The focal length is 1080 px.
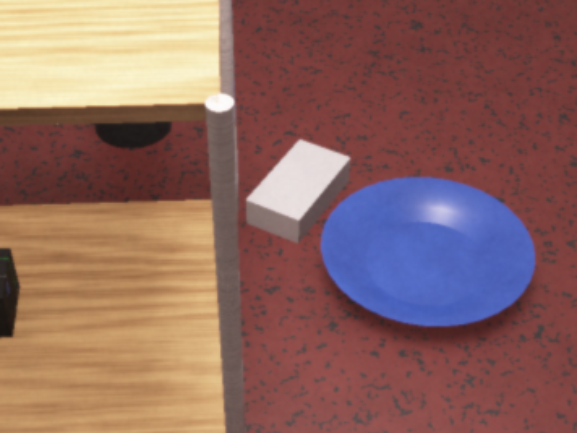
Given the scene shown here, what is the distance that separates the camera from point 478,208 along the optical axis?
96.1 centimetres

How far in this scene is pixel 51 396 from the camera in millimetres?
808

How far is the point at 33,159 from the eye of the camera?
103.2cm

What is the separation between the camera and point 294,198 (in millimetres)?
951

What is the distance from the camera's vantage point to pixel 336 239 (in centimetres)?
92.9

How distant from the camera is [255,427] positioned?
31.57 inches
